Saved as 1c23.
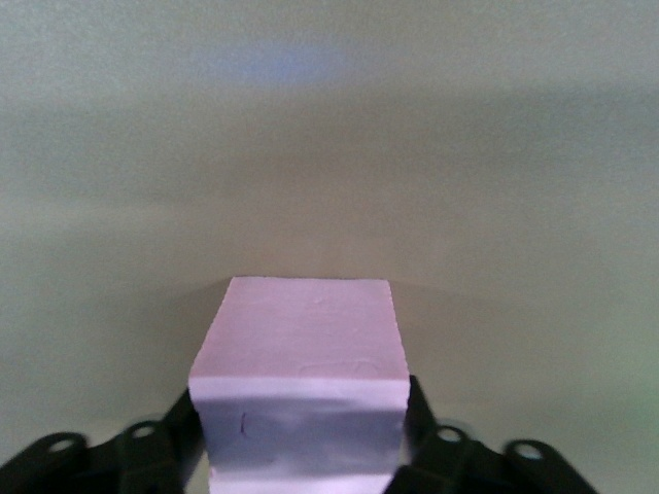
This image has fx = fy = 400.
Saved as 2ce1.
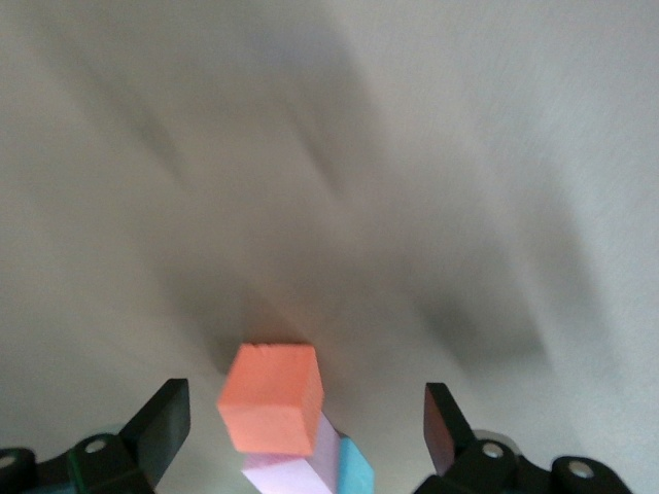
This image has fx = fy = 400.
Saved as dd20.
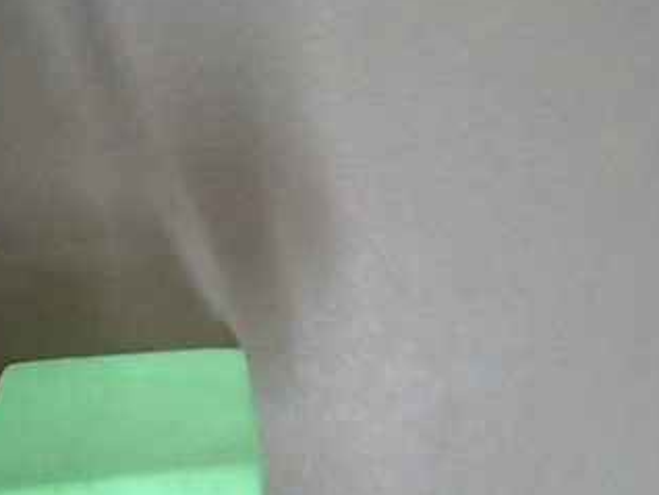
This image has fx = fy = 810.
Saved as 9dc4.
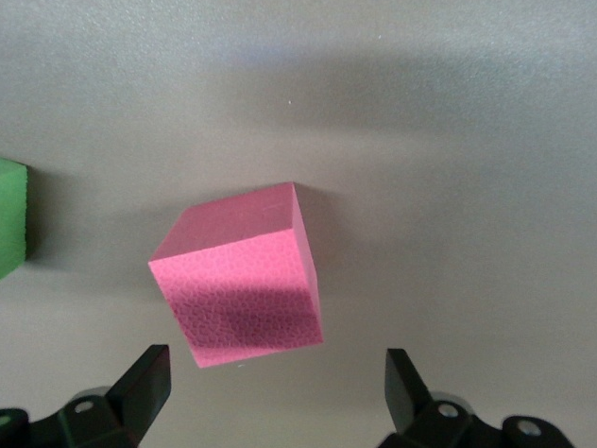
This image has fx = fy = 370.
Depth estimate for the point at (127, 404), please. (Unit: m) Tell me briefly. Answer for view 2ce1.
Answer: The point at (127, 404) is at a depth of 0.396 meters.
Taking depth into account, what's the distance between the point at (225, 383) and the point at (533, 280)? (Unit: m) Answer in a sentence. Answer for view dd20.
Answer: The real-world distance between the point at (225, 383) and the point at (533, 280) is approximately 0.085 meters.
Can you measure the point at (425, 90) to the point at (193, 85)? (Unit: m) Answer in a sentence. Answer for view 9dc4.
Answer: A straight line from the point at (425, 90) to the point at (193, 85) would be 0.112 meters long.
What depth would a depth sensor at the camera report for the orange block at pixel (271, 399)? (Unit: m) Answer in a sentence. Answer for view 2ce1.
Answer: The orange block at pixel (271, 399) sits 0.278 meters from the camera.
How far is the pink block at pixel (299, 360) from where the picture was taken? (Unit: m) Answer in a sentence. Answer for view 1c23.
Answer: The range from the camera to the pink block at pixel (299, 360) is 0.115 meters.
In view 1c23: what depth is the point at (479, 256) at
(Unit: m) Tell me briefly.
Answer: The point at (479, 256) is at a depth of 0.154 meters.
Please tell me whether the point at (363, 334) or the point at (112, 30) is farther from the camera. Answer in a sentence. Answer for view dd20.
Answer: As for the point at (363, 334) and the point at (112, 30), the farther away is the point at (363, 334).
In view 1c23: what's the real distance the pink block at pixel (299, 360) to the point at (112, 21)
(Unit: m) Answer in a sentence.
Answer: Measured point to point, the pink block at pixel (299, 360) and the point at (112, 21) are 0.114 meters apart.
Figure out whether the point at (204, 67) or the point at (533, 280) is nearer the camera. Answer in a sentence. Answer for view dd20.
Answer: Weighing the point at (533, 280) against the point at (204, 67) for camera distance, the nearer is the point at (204, 67).
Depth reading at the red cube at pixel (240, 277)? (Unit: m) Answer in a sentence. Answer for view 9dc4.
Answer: Seen from the camera, the red cube at pixel (240, 277) lies at a depth of 0.150 meters.
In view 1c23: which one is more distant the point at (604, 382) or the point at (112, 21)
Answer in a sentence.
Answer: As for the point at (604, 382) and the point at (112, 21), the farther away is the point at (604, 382).
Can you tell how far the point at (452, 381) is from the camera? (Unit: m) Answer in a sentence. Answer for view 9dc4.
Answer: The camera is separated from the point at (452, 381) by 0.262 meters.
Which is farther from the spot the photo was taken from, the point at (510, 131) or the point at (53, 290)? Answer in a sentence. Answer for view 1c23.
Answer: When the point at (510, 131) and the point at (53, 290) are compared by camera distance, the farther is the point at (53, 290).
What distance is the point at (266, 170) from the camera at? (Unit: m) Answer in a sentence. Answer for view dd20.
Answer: Looking through the camera, the point at (266, 170) is about 0.188 meters away.
